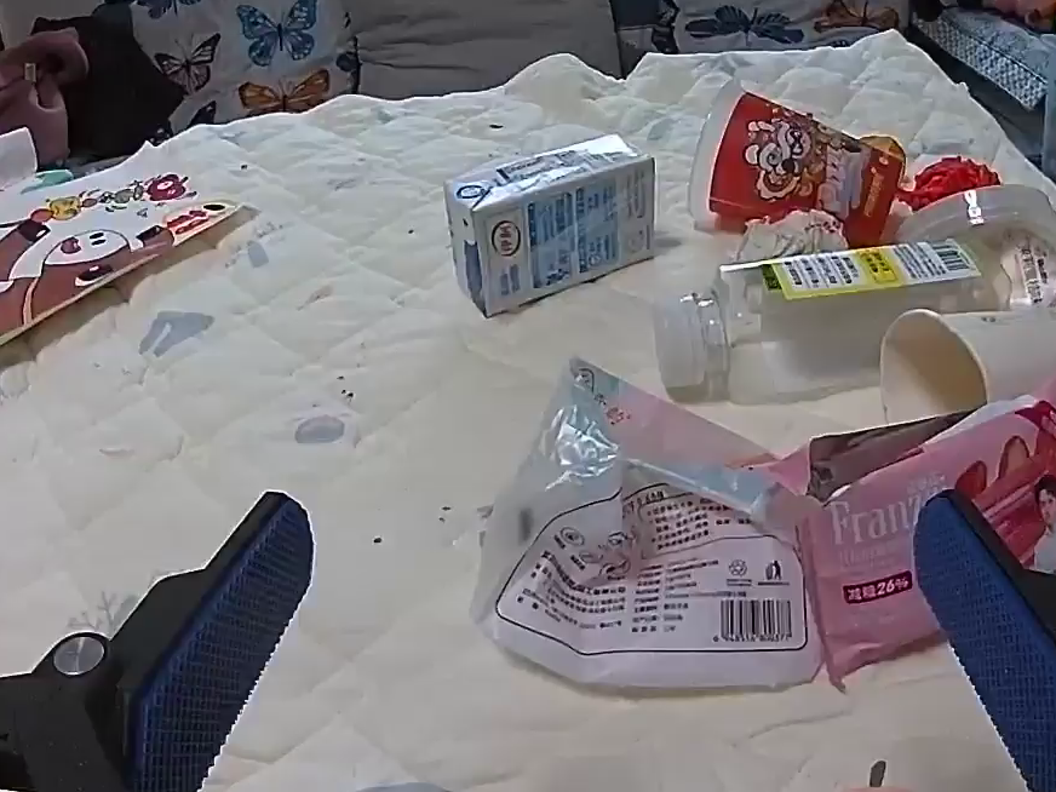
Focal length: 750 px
Since the quilted white cloth @ x=319, y=338 won't move, the cartoon-printed paper bag @ x=64, y=253 must go to the right in the image to meet it.
For the quilted white cloth @ x=319, y=338 to get to the white paper cup @ x=991, y=362, it must be dragged across the image to the right.
For the red printed cup @ x=791, y=168 to get to the cartoon-printed paper bag @ x=64, y=253, it must be dragged across the image to the left.
Relative to the red printed cup @ x=791, y=168, the pink snack wrapper in camera depth is closer.
Considering only the image's vertical axis, the way the milk carton @ x=549, y=223 lies from the pink snack wrapper is up.
